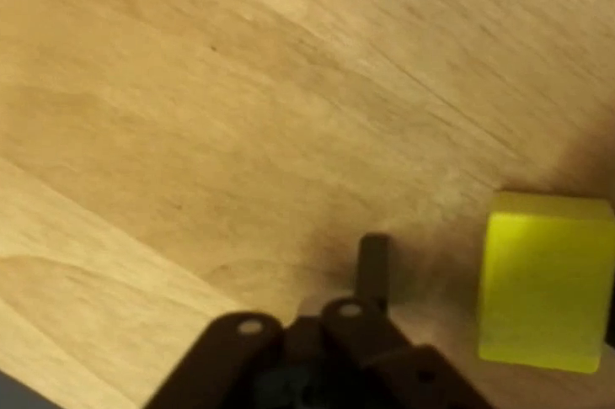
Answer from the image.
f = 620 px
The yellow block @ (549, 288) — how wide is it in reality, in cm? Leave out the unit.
2.9
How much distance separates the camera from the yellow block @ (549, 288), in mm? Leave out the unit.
137
